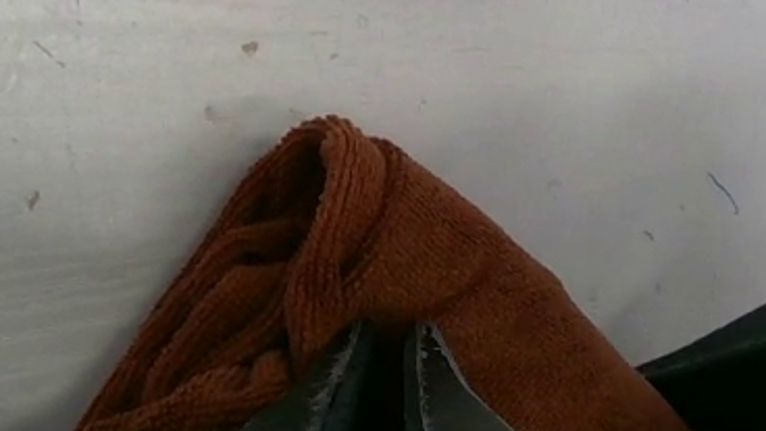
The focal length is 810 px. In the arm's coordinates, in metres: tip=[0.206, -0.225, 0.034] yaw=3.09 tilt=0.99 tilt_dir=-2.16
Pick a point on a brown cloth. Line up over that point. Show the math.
Brown cloth: pixel (340, 232)
Going straight down, the gripper lands at: (389, 336)
Offset right in the picture ≈ -0.009 m
Offset up in the picture ≈ 0.019 m
Picture right, in the arm's axes = (cos(yaw), sin(yaw)) = (cos(3.09), sin(3.09)) = (-0.999, 0.052)
Picture up, in the arm's axes = (-sin(yaw), cos(yaw)) = (-0.052, -0.999)
Move = offset right × picture right + offset up × picture up = -0.009 × (-0.999, 0.052) + 0.019 × (-0.052, -0.999) = (0.008, -0.019) m
Goal = tip + move = (0.206, -0.225) + (0.008, -0.019) = (0.214, -0.244) m
Distance to move = √(0.008² + (-0.019)²) = 0.021 m
Lined up before the move (within 0.02 m)? 0.021 ≥ 0.02, so no
